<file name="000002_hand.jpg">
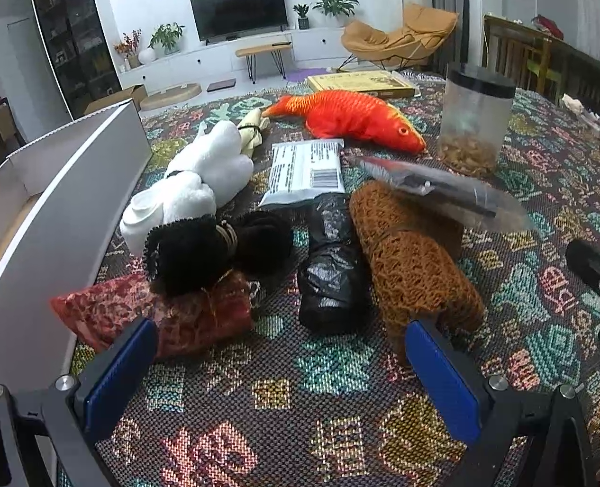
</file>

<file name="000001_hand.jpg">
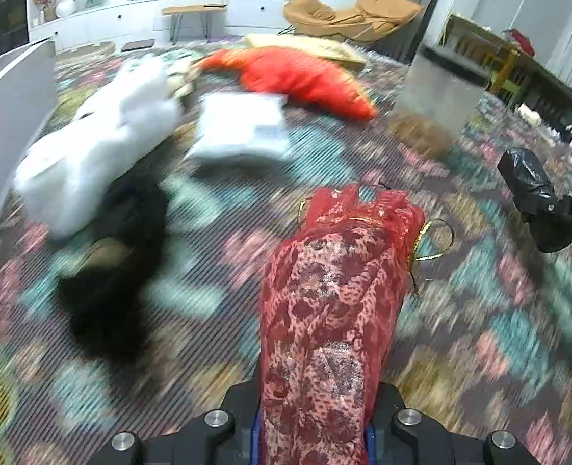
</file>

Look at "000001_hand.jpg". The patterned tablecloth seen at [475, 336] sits 18 cm from the camera.
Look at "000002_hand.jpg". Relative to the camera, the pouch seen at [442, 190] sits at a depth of 13 cm.
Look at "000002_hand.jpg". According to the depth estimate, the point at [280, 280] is 23 cm from the camera.
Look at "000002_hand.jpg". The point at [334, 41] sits 230 cm from the camera.
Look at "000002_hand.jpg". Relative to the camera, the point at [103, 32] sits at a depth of 182 cm.
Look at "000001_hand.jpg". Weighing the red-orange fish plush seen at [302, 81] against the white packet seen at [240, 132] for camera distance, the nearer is the white packet.
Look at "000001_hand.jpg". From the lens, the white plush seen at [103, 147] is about 16 cm away.
